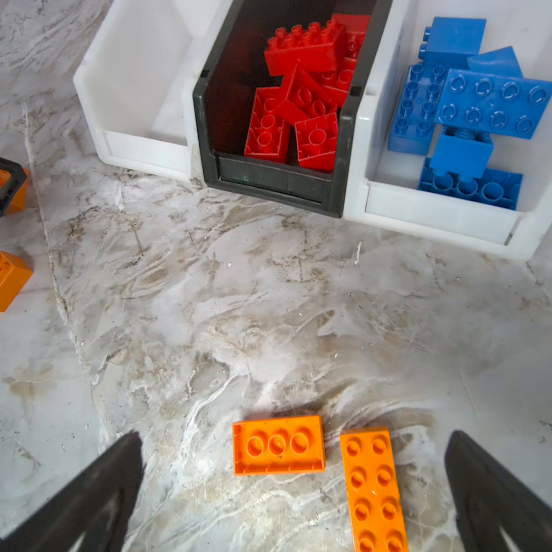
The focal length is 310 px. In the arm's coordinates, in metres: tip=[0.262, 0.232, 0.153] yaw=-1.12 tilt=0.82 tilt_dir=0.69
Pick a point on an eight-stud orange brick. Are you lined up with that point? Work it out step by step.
Eight-stud orange brick: pixel (374, 488)
Where the gripper would land if lowered straight down: (340, 410)
Gap right in the picture: about 0.021 m
Gap up in the picture: about -0.040 m
Picture right, in the arm's axes = (cos(yaw), sin(yaw)) = (cos(-1.12), sin(-1.12)) = (0.436, -0.900)
Picture up, in the arm's axes = (-sin(yaw), cos(yaw)) = (0.900, 0.436)
Move = gap right * picture right + gap up * picture up = 0.021 * (0.436, -0.900) + (-0.040) * (0.900, 0.436) = (-0.027, -0.036) m
Goal = tip + move = (0.262, 0.232) + (-0.027, -0.036) = (0.235, 0.196) m
Distance to move = sqrt((-0.027)^2 + (-0.036)^2) = 0.045 m
Lined up (within 0.02 m)? 0.045 >= 0.02, so no
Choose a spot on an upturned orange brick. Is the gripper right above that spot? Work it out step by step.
Upturned orange brick: pixel (278, 445)
Where the gripper would land if lowered straight down: (340, 410)
Gap right in the picture: about -0.043 m
Gap up in the picture: about -0.020 m
Picture right, in the arm's axes = (cos(yaw), sin(yaw)) = (cos(-1.12), sin(-1.12)) = (0.436, -0.900)
Picture up, in the arm's axes = (-sin(yaw), cos(yaw)) = (0.900, 0.436)
Move = gap right * picture right + gap up * picture up = -0.043 * (0.436, -0.900) + (-0.020) * (0.900, 0.436) = (-0.037, 0.030) m
Goal = tip + move = (0.262, 0.232) + (-0.037, 0.030) = (0.225, 0.262) m
Distance to move = sqrt((-0.037)^2 + 0.030^2) = 0.048 m
Lined up (within 0.02 m)? 0.048 >= 0.02, so no
